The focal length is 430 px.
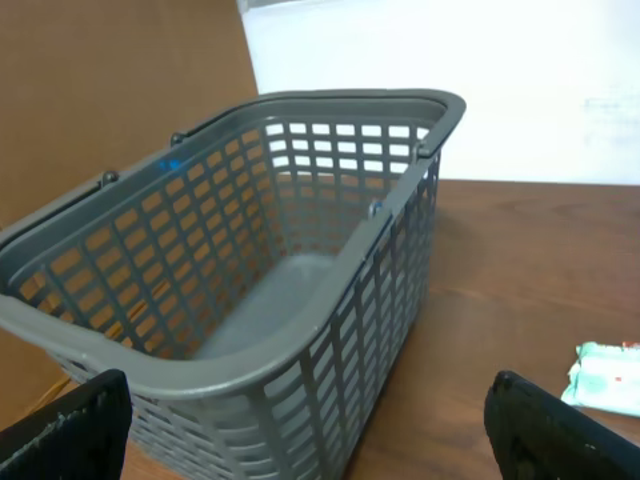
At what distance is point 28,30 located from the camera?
1.563ft

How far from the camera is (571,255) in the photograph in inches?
25.23

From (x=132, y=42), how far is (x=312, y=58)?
362mm

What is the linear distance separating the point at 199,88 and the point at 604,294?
0.69m

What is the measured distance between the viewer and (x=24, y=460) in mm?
61

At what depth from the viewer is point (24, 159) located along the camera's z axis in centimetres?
48.6

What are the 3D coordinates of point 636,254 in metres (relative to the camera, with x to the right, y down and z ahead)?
(0.445, 0.020, 0.621)

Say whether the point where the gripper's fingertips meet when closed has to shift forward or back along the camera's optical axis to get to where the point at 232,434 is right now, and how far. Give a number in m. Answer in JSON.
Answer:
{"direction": "forward", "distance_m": 0.151}

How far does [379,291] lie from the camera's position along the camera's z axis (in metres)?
0.35

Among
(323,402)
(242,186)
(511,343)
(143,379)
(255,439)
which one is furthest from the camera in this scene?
(242,186)

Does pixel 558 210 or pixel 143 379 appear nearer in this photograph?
pixel 143 379

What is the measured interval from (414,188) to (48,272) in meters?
0.31

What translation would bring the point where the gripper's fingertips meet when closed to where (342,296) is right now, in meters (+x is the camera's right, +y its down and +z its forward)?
(0.016, -0.004, 0.135)

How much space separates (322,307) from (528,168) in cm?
73.8

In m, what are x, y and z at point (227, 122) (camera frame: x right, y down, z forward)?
(-0.118, -0.150, 0.547)

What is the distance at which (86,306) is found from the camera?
0.39 meters

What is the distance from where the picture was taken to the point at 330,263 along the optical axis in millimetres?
656

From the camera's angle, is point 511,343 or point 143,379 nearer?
point 143,379

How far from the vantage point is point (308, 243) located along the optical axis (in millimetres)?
665

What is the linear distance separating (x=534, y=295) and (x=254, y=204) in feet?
1.31

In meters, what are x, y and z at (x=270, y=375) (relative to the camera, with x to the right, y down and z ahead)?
(-0.023, 0.061, 0.194)

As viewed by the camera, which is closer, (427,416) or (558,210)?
(427,416)

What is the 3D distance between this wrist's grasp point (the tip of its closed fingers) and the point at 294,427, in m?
0.20

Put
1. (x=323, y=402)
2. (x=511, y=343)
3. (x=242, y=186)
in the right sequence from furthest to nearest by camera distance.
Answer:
(x=242, y=186)
(x=511, y=343)
(x=323, y=402)

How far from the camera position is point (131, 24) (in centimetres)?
60.7

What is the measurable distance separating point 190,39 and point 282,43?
21.2 centimetres

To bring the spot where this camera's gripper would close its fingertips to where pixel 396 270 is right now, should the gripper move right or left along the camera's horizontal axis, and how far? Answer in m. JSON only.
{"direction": "right", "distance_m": 0.070}
